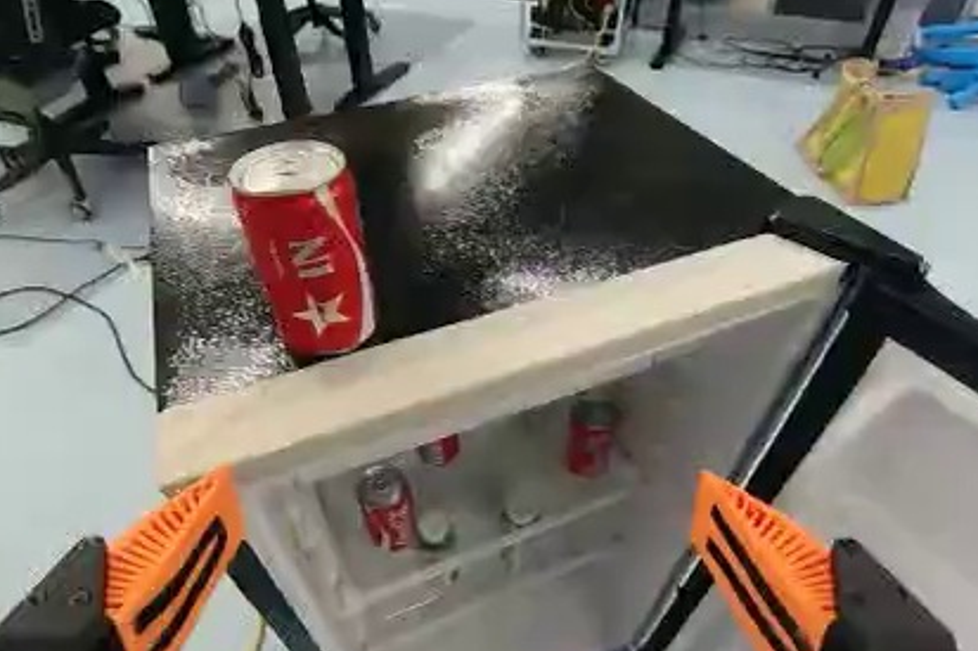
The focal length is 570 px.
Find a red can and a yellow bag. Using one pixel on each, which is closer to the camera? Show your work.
Red can: pixel (294, 188), depth ≈ 25.7 cm
Yellow bag: pixel (863, 145), depth ≈ 184.2 cm
Comparison: 25.7 < 184.2
Closer: red can
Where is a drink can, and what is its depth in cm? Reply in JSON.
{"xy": [595, 417], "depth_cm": 66.3}
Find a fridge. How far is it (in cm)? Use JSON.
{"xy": [794, 363], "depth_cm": 44.2}
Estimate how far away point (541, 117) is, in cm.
54.5
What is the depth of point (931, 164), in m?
2.07
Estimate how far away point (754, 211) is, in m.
0.42
